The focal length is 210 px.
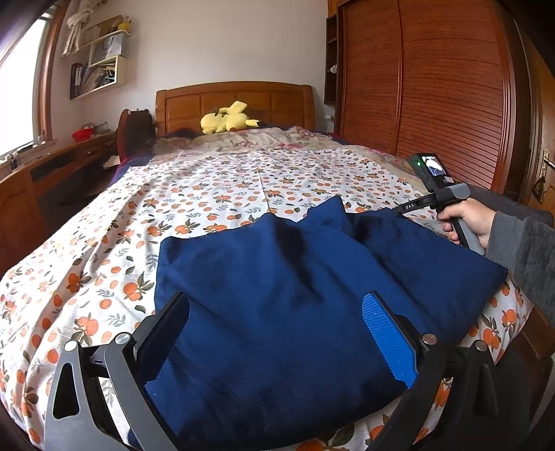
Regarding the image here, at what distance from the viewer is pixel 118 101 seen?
4.389 feet

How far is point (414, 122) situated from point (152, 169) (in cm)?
141.4

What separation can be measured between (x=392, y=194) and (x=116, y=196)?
959mm

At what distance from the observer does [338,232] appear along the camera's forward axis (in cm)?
34.4

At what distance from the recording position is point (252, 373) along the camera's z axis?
0.154 metres

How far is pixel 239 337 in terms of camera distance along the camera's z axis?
0.192m

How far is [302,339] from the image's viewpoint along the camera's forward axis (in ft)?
0.625

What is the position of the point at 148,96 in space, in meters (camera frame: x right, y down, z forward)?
(-1.197, -1.285, 1.433)

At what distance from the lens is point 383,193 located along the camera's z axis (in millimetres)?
611

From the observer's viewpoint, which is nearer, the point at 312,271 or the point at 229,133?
the point at 312,271

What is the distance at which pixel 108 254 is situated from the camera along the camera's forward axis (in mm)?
323

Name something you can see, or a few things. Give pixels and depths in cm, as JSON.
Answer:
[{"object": "sheet", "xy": [208, 187], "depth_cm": 62.5}, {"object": "folded garment", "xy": [277, 278], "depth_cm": 25.7}]

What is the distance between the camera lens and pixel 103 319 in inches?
7.79

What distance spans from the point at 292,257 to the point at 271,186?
15.29 inches

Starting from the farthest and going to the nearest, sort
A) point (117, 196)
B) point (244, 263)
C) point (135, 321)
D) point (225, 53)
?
point (225, 53), point (117, 196), point (244, 263), point (135, 321)

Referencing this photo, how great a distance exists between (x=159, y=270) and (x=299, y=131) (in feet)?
5.464

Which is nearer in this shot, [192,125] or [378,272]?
[378,272]

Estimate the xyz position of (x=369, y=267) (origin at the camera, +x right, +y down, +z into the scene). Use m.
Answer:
(0.126, 0.045, 0.266)
